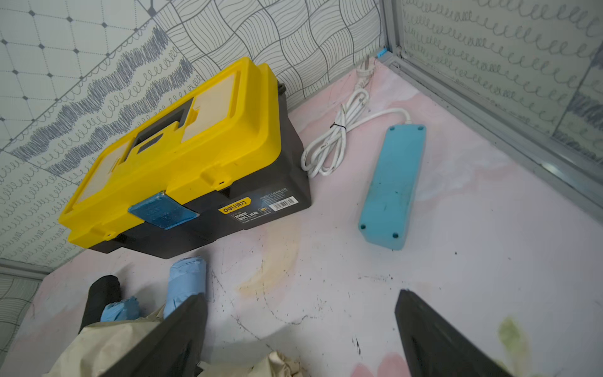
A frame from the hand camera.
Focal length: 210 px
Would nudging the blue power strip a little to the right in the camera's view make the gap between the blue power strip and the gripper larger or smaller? larger
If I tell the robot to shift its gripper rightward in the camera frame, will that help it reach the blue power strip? yes
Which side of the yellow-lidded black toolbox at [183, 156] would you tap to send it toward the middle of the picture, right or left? left
